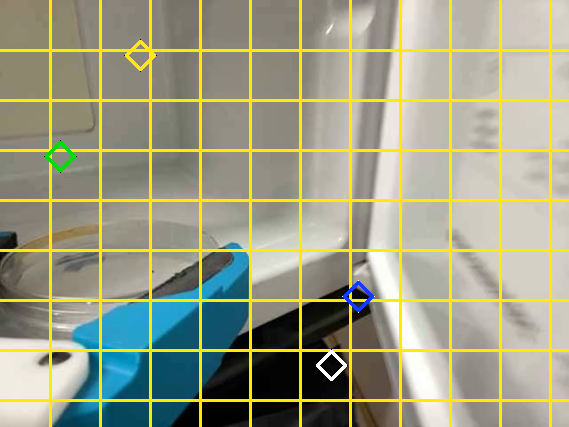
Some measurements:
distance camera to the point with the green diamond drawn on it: 41 cm.
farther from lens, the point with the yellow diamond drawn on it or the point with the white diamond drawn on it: The point with the yellow diamond drawn on it.
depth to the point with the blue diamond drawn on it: 27 cm.
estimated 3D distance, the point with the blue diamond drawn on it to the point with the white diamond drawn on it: 5 cm.
